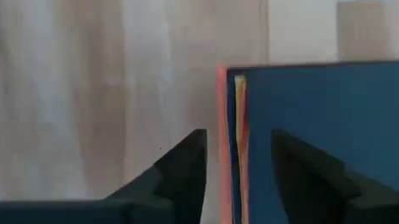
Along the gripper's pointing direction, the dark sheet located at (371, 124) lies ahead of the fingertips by 4 cm.
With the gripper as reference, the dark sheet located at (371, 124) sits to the right.
